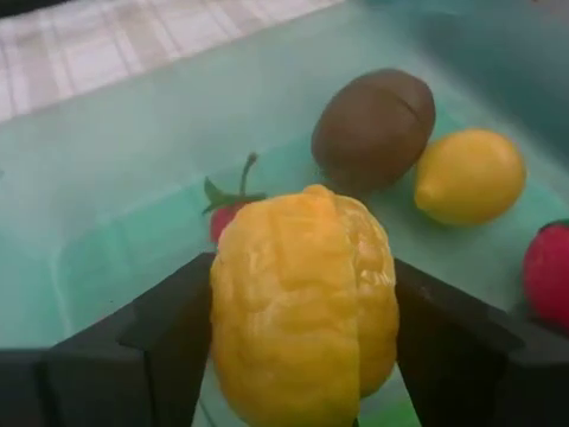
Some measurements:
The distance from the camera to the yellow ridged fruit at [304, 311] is 7.8 cm.
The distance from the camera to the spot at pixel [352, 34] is 20.3 cm.
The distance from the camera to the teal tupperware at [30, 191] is 15.6 cm.
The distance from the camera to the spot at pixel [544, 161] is 21.1 cm.
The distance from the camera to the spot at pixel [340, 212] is 9.3 cm.
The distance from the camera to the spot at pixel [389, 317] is 8.5 cm.
